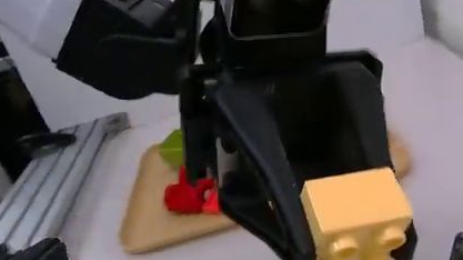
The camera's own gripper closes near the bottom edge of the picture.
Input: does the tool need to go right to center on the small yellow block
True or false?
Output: true
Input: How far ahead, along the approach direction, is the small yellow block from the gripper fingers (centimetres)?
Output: approximately 4.0 cm
